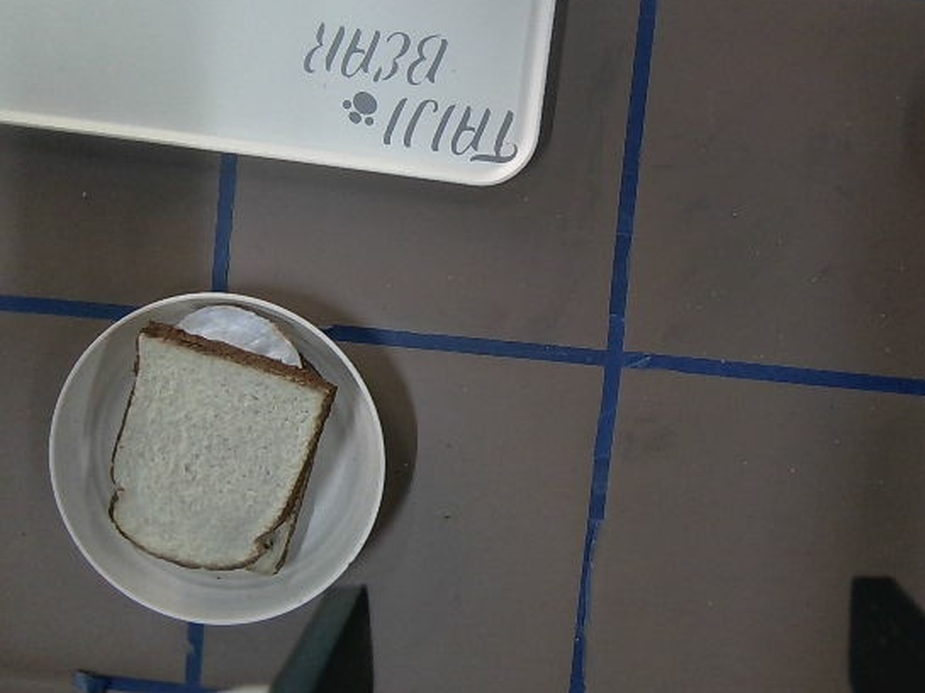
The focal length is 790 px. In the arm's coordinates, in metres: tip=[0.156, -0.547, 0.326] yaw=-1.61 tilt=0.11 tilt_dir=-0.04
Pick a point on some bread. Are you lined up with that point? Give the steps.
Bread: pixel (224, 423)
Where the gripper would land: (568, 405)
Gap right in the picture: about -0.195 m
Gap up in the picture: about -0.002 m
Picture right, in the arm's axes = (cos(yaw), sin(yaw)) = (cos(-1.61), sin(-1.61)) = (-0.039, -0.999)
Picture up, in the arm's axes = (-sin(yaw), cos(yaw)) = (0.999, -0.039)
Move = gap right * picture right + gap up * picture up = -0.195 * (-0.039, -0.999) + (-0.002) * (0.999, -0.039) = (0.006, 0.195) m
Target = tip + move = (0.156, -0.547) + (0.006, 0.195) = (0.162, -0.352) m
Length of the move = sqrt(0.006^2 + 0.195^2) = 0.195 m
Lined up (within 0.02 m)? 0.195 >= 0.02, so no
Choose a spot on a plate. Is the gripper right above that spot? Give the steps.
Plate: pixel (336, 517)
Where the gripper would land: (568, 405)
Gap right in the picture: about -0.143 m
Gap up in the picture: about -0.066 m
Picture right, in the arm's axes = (cos(yaw), sin(yaw)) = (cos(-1.61), sin(-1.61)) = (-0.039, -0.999)
Picture up, in the arm's axes = (-sin(yaw), cos(yaw)) = (0.999, -0.039)
Move = gap right * picture right + gap up * picture up = -0.143 * (-0.039, -0.999) + (-0.066) * (0.999, -0.039) = (-0.060, 0.145) m
Target = tip + move = (0.156, -0.547) + (-0.060, 0.145) = (0.096, -0.402) m
Length of the move = sqrt((-0.060)^2 + 0.145^2) = 0.157 m
Lined up (within 0.02 m)? 0.157 >= 0.02, so no
